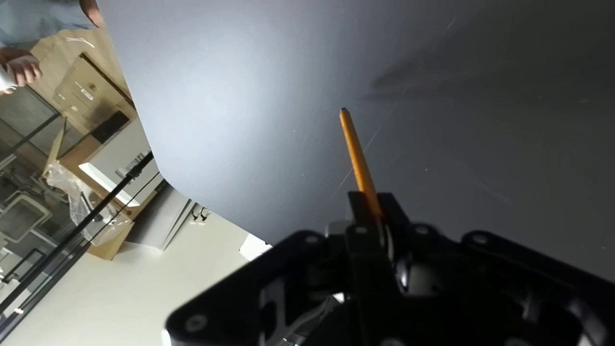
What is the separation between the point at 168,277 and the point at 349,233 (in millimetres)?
2382

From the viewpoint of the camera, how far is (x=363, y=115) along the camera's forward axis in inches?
11.87

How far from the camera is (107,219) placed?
2.476 m

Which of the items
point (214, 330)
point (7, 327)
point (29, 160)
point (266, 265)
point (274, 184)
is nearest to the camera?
point (214, 330)

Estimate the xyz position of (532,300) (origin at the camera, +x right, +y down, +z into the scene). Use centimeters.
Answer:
(6.6, 3.7, 10.5)

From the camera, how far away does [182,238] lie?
2364 mm

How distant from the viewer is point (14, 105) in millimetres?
3363

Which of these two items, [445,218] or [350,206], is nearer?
[350,206]

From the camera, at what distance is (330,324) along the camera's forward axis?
86 millimetres

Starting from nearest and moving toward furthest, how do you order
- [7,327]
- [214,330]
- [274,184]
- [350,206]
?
[214,330], [350,206], [274,184], [7,327]

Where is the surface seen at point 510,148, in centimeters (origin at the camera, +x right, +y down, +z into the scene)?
(14.8, -2.0, 26.0)

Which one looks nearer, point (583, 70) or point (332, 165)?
point (583, 70)

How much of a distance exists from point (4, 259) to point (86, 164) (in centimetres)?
300.9

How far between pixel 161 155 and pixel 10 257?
15.255 feet

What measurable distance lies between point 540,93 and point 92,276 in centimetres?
300.0

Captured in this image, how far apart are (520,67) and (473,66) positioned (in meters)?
0.026

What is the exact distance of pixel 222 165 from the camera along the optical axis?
496mm

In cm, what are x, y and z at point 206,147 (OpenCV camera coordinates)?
(-14.0, -3.7, 47.7)

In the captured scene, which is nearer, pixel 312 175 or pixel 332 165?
pixel 332 165

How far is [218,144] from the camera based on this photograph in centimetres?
45.5

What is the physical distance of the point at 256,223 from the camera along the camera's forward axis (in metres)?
0.600

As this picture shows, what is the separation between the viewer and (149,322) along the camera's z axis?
2100mm

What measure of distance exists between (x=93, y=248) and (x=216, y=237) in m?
1.065
